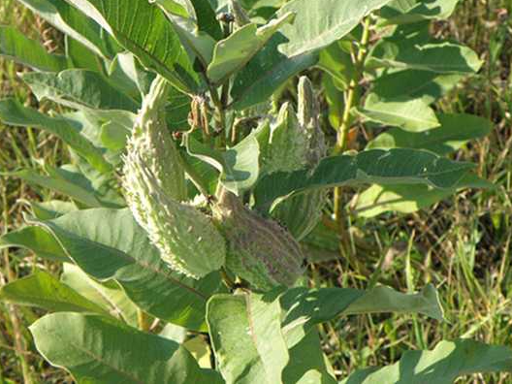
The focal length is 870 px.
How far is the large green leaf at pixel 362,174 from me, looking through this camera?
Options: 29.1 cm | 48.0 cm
48.0 cm
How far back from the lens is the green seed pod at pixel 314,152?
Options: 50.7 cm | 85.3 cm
50.7 cm
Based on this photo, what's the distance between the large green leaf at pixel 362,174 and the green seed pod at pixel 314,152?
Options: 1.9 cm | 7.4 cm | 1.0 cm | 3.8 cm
3.8 cm
